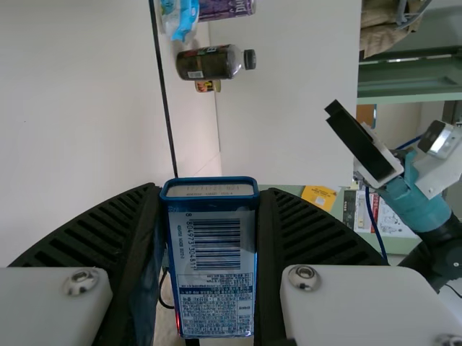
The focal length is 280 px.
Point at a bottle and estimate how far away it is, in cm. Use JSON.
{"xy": [219, 61], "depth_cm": 57.0}
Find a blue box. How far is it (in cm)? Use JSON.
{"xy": [211, 210], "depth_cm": 11.3}
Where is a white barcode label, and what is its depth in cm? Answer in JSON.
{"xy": [195, 75], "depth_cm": 60.3}
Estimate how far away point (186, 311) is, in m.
0.128
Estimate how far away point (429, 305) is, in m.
0.060
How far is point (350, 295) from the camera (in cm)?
6.2
